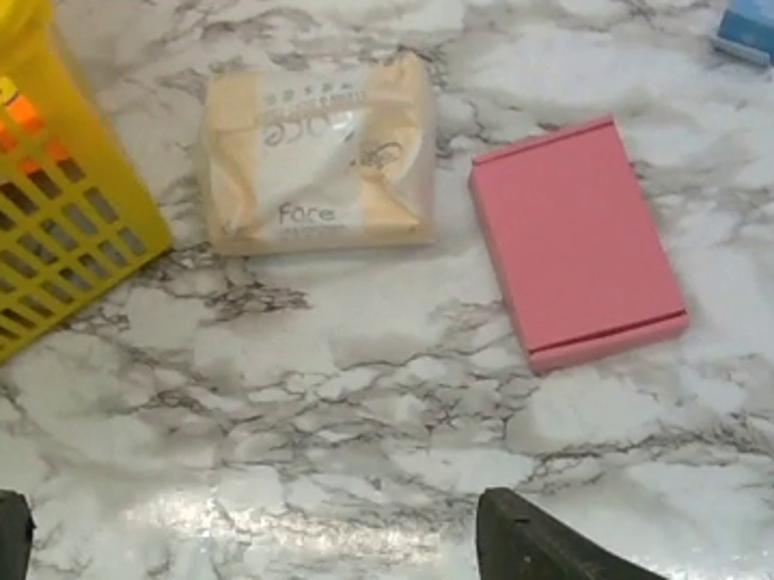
(1) Can you estimate how wide the wipes packet at (x=318, y=162) actually is? (in cm) Return JSON.
Solution: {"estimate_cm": 14}
(2) How wide does the hand have to open to take the pink box? (in cm) Return JSON.
Solution: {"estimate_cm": 8}
(3) For the log: distance between the wipes packet at (x=318, y=162) and the pink box at (x=587, y=277)? (in cm) Return JSON.
Solution: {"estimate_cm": 16}
